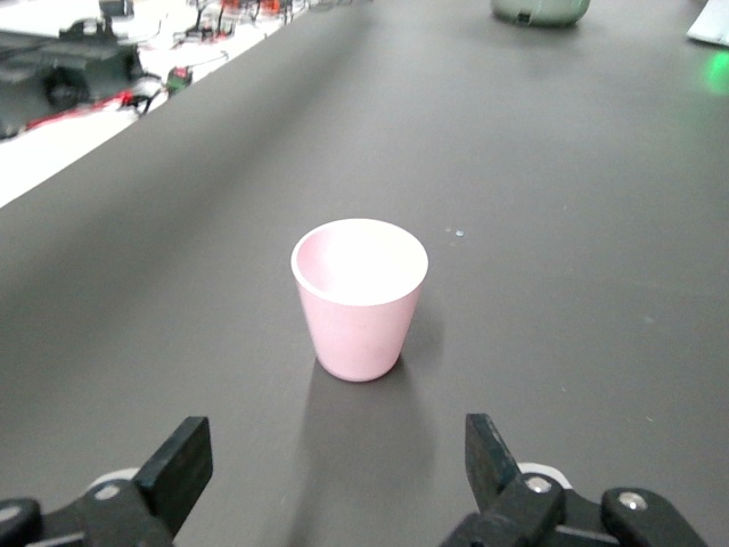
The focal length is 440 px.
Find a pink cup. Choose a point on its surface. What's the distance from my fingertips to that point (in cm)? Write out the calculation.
Where the fingertips would meet: pixel (340, 445), depth ≈ 16.4 cm
Pink cup: pixel (360, 268), depth ≈ 29.0 cm
Forward = object depth - fingertip depth = 29.0 - 16.4 = 12.6 cm
Right of the fingertips ≈ 0.5 cm
Down from the fingertips ≈ -6.9 cm
Straight-line distance = √(forward² + right² + down²) = √(12.6² + 0.5² + (-6.9)²) = 14.4 cm
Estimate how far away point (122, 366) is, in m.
0.284
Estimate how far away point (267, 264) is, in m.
0.367
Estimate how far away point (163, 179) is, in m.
0.467
